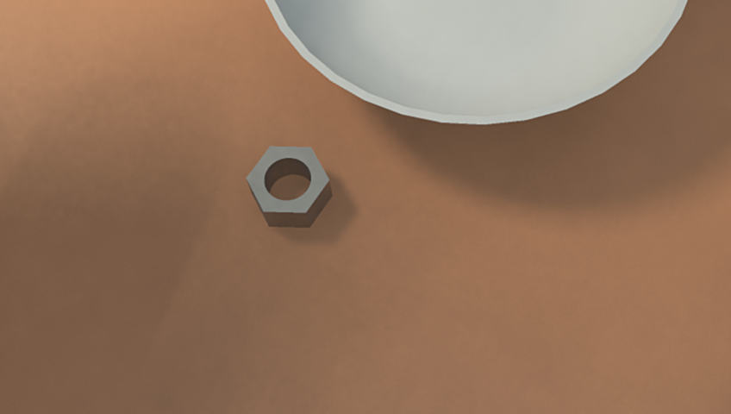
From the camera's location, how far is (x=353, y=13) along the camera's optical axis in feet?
1.345

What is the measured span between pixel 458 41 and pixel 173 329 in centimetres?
15.1

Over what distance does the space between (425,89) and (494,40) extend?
0.119ft

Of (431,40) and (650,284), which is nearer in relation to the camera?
(650,284)

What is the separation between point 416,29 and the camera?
1.340 feet

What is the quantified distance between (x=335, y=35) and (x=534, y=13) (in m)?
0.078

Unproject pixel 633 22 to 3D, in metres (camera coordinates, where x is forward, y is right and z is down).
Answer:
(0.385, 0.097, -0.067)

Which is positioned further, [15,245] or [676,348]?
[15,245]

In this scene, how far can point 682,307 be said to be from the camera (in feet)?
1.184

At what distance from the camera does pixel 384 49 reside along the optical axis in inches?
15.94

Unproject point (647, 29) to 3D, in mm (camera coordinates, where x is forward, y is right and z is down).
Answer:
(374, 99, -62)

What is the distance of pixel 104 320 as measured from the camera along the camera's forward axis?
371 millimetres

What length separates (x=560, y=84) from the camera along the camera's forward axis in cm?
38.2

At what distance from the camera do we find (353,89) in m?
0.359

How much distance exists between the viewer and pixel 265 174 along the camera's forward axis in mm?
376

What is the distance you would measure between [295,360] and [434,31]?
13.8 centimetres
